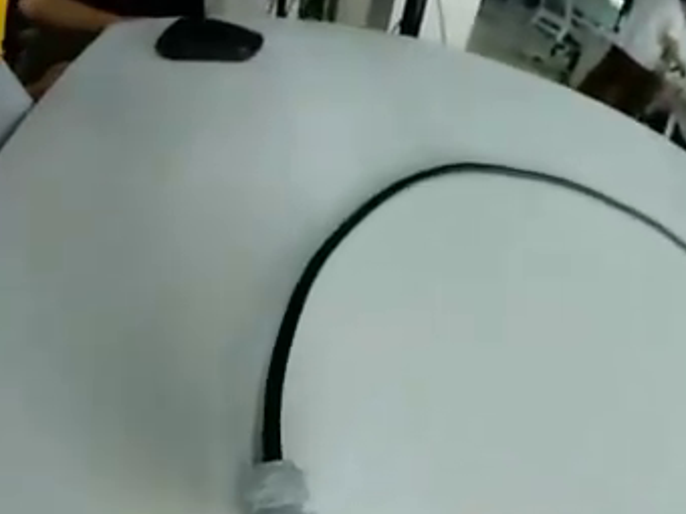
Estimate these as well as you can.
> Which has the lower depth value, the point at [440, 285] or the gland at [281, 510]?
The gland at [281, 510]
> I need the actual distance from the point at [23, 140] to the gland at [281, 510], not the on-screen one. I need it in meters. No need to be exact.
Approx. 0.29 m
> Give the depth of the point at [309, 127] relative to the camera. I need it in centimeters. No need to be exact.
Approx. 29 cm
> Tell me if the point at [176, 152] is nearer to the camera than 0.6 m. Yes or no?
Yes
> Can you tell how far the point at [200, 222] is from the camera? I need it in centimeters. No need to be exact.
Approx. 20 cm
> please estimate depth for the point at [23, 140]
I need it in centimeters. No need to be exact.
Approx. 24 cm
